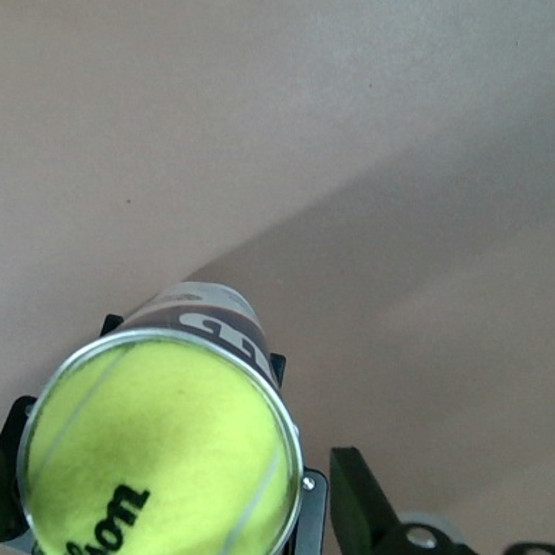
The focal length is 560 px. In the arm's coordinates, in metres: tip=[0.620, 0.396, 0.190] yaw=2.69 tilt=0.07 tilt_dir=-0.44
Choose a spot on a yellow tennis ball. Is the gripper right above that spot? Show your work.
Yellow tennis ball: pixel (160, 477)
Going straight down, the gripper lands at: (169, 459)
Error right in the picture ≈ 0.001 m
Error up in the picture ≈ 0.007 m, after correcting for the viewing angle (in raw pixels, the point is below the landing spot)
Picture right, in the arm's axes = (cos(yaw), sin(yaw)) = (cos(2.69), sin(2.69)) = (-0.900, 0.436)
Picture up, in the arm's axes = (-sin(yaw), cos(yaw)) = (-0.436, -0.900)
Move = error right × picture right + error up × picture up = 0.001 × (-0.900, 0.436) + 0.007 × (-0.436, -0.900) = (-0.004, -0.006) m
Target = tip + move = (0.620, 0.396) + (-0.004, -0.006) = (0.616, 0.390) m
Distance to move = √((-0.004)² + (-0.006)²) = 0.007 m
Lined up (within 0.02 m)? 0.007 < 0.02, so yes
